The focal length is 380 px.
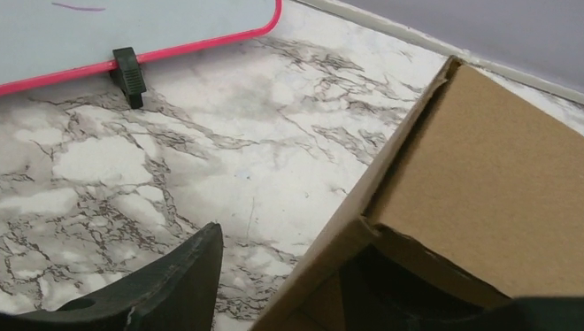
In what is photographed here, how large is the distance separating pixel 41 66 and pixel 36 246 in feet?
0.37

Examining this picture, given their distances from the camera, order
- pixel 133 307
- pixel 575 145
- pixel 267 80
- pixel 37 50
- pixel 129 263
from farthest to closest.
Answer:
1. pixel 267 80
2. pixel 37 50
3. pixel 129 263
4. pixel 575 145
5. pixel 133 307

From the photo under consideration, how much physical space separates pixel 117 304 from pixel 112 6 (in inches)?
9.59

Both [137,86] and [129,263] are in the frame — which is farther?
[137,86]

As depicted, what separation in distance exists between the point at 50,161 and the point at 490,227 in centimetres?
25.7

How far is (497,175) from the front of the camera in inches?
3.15

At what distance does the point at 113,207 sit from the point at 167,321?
174 millimetres

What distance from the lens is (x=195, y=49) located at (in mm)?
299

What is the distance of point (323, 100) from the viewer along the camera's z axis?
33.9 centimetres

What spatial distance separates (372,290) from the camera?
0.08 meters

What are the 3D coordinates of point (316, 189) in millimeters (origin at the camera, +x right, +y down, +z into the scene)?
(18, 18, 284)

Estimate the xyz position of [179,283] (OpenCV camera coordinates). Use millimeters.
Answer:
(-28, 29, 93)

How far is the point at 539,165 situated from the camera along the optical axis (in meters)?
0.09

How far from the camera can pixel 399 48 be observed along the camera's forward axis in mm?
415

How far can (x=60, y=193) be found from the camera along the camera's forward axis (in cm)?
23.4

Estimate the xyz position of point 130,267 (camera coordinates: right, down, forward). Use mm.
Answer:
(-93, 59, 219)

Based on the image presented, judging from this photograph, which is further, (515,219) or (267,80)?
(267,80)

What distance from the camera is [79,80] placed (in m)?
0.28

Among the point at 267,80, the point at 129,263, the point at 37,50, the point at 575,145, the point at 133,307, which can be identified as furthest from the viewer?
the point at 267,80

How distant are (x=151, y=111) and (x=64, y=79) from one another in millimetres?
58

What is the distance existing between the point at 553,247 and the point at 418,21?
429 millimetres

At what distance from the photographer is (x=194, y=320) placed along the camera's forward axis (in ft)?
0.35

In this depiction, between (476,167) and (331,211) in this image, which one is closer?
(476,167)
